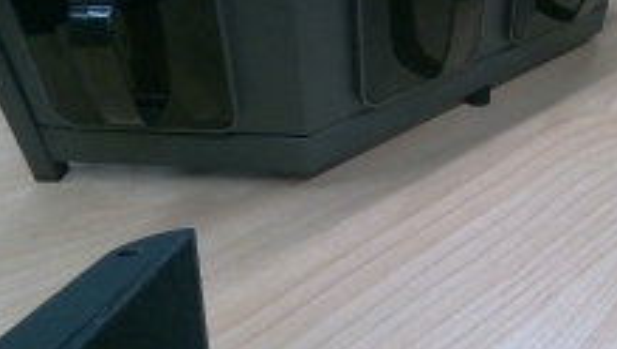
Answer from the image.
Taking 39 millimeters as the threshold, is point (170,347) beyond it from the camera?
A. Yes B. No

A. Yes

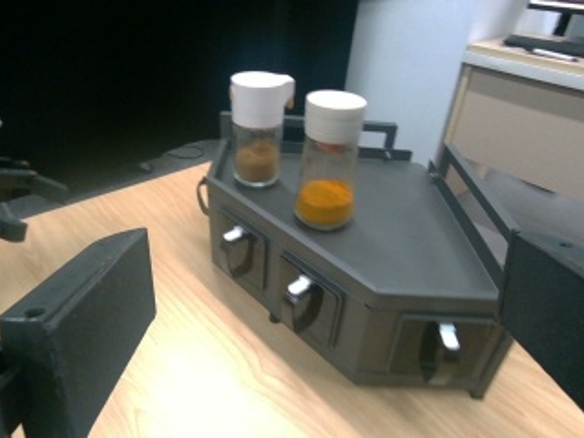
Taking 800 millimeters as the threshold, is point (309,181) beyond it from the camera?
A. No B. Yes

A. No

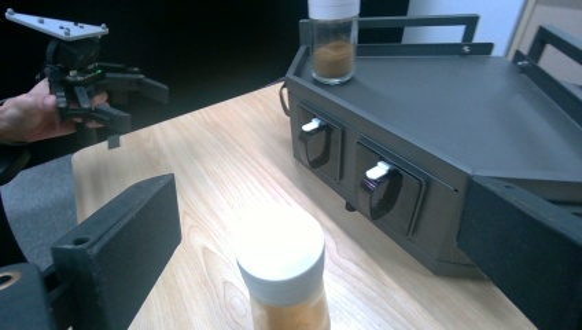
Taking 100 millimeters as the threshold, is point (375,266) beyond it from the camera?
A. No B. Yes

B. Yes

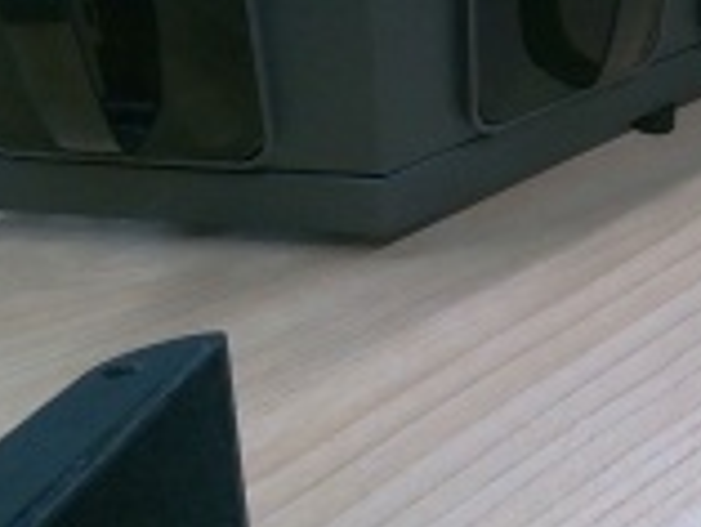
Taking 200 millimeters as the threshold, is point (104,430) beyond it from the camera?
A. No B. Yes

A. No

